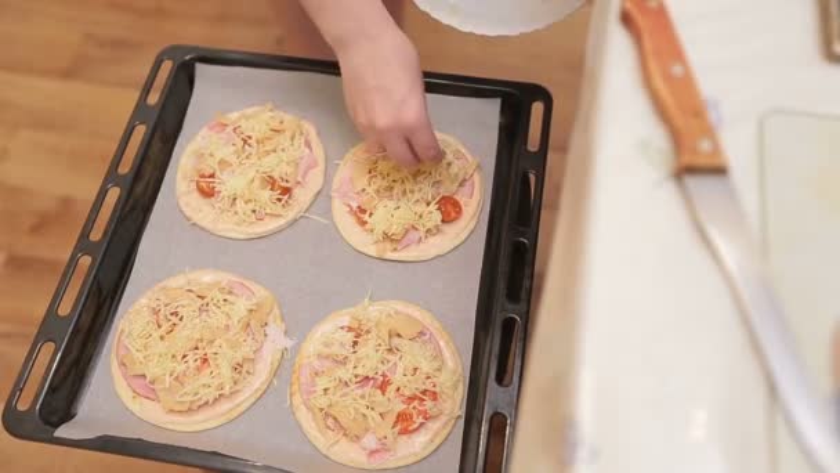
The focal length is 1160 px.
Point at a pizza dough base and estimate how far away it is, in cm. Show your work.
Location: (214, 408)
Edges: (149, 422), (275, 300)
Span in the image = sqrt((275 - 149)^2 + (422 - 300)^2) = 175 px
Actual span: about 14.3 cm
Depth = focal length * actual span / span in the image = 1160 * 14.3 / 175 = 94.8 cm
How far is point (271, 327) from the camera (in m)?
0.985
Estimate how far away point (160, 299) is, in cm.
98.7
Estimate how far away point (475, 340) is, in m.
0.973
